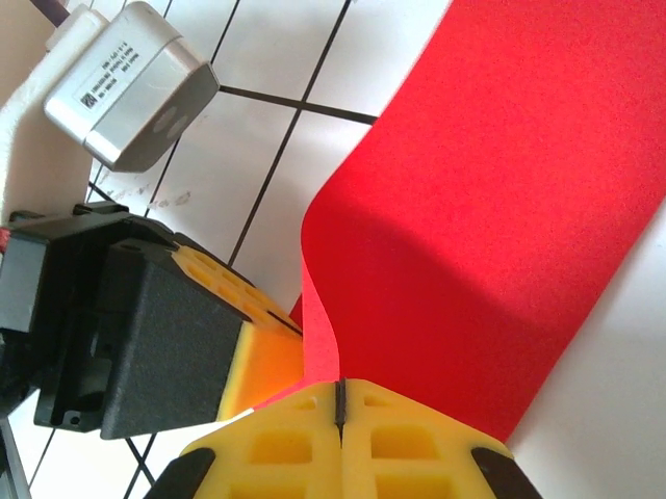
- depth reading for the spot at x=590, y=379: 10.7 cm
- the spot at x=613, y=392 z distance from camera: 10.3 cm
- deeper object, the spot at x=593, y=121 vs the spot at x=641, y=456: The spot at x=593, y=121
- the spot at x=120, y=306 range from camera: 12.1 cm
